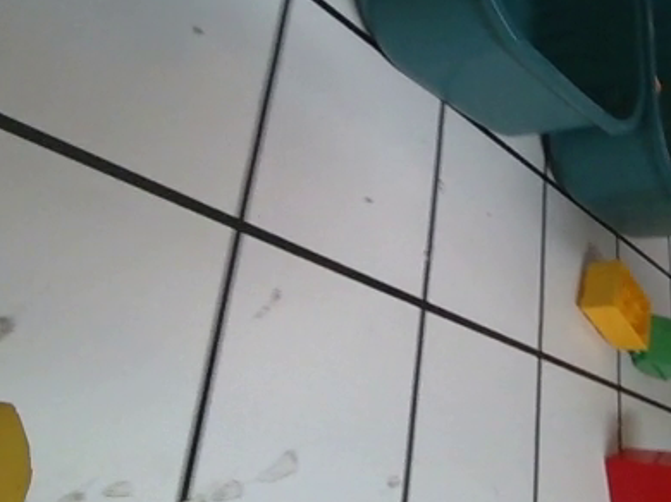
Which lateral direction should the red lego seen at <651, 483> be displaced in so that it is horizontally centred in the frame, the camera remaining stationary? Answer: left
Horizontally, is the gripper to the left or right of the green lego seen at <666, 358> in the frame? Answer: left
Where is the red lego seen at <651, 483> vertically in the frame compared to the green lego seen at <666, 358>, up or down? Answer: down
Would advancing the gripper 20 centimeters along its pointing direction carry the fingertips beyond the point level with the green lego seen at <666, 358>? Answer: no
